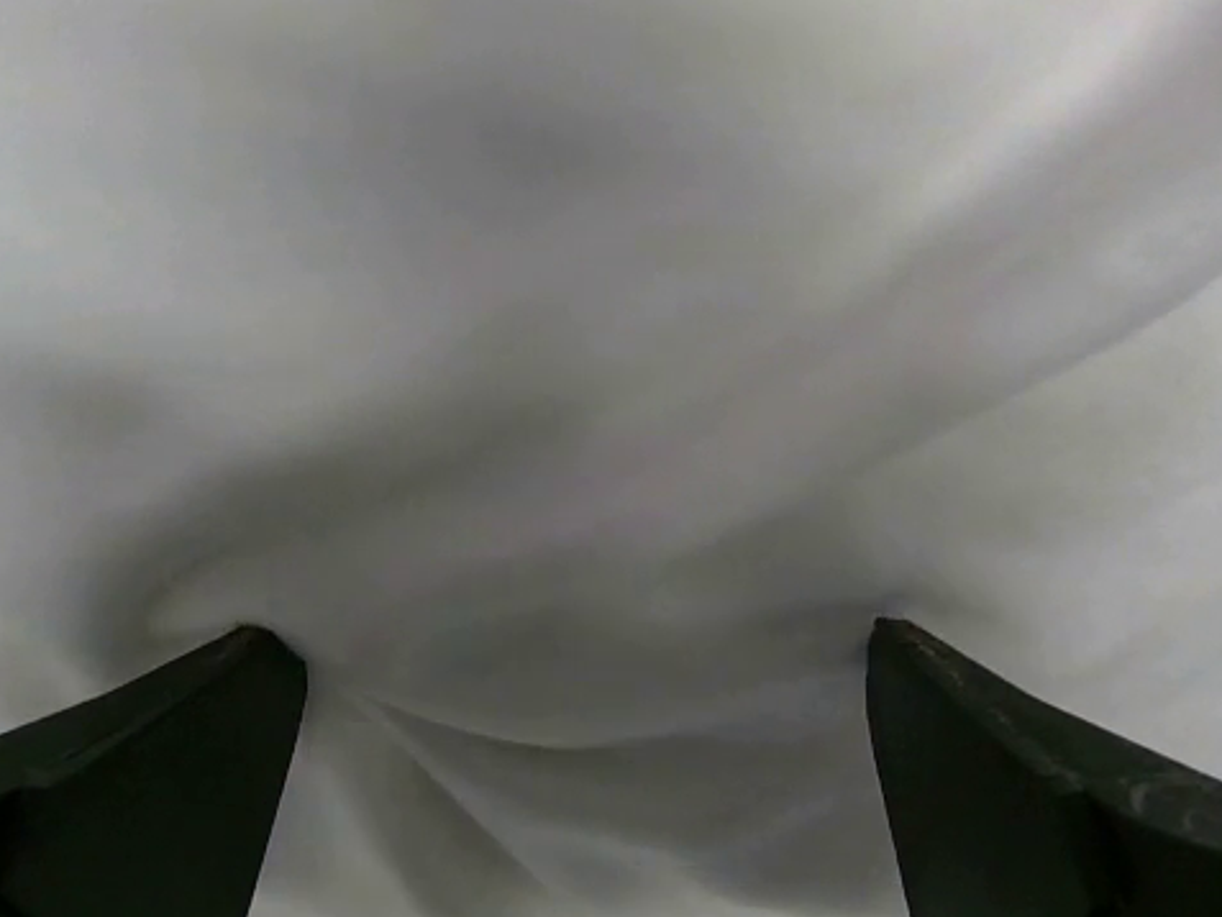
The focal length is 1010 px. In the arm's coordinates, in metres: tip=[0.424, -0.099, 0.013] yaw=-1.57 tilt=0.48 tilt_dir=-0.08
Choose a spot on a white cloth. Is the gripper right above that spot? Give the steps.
White cloth: at (552, 311)
Spot straight below the gripper: (579, 640)
Gap right in the picture ≈ -0.002 m
Gap up in the picture ≈ 0.050 m
Picture right, in the arm's axes = (cos(yaw), sin(yaw)) = (cos(-1.57), sin(-1.57)) = (0.001, -1.000)
Picture up, in the arm's axes = (-sin(yaw), cos(yaw)) = (1.000, 0.001)
Move = gap right × picture right + gap up × picture up = -0.002 × (0.001, -1.000) + 0.050 × (1.000, 0.001) = (0.050, 0.002) m
Goal = tip + move = (0.424, -0.099) + (0.050, 0.002) = (0.474, -0.097) m
Length of the move = √(0.050² + 0.002²) = 0.050 m
Lined up (within 0.02 m)? 0.050 ≥ 0.02, so no
